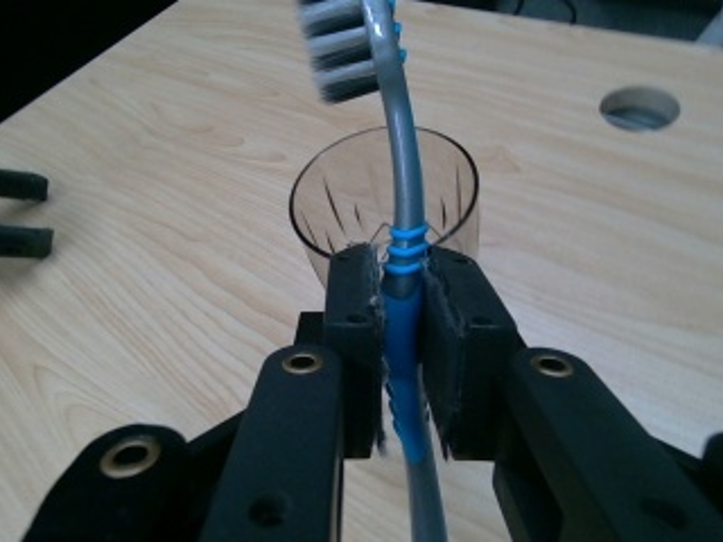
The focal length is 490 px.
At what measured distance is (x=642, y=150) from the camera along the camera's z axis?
0.315 metres

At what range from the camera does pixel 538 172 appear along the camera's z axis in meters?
0.322

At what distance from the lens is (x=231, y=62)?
49.0 cm

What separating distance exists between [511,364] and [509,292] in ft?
0.687

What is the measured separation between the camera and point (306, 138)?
0.393 meters

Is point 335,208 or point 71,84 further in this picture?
point 71,84

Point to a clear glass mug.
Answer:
(385, 208)

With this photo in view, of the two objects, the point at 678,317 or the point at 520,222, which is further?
the point at 520,222

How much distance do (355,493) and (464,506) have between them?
49 millimetres

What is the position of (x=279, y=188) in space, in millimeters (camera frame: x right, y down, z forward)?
(-61, -61, 364)

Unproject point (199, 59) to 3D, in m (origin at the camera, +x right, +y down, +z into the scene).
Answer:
(-0.168, -0.220, 0.508)

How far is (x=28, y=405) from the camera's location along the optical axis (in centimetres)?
29.4

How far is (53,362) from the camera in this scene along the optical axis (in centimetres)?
31.1

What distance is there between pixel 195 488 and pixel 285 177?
1.071 feet

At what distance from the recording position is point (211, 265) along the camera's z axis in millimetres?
332

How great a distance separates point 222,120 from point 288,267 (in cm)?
19.0

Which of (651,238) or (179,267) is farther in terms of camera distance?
(179,267)

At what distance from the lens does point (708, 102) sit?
1.075ft
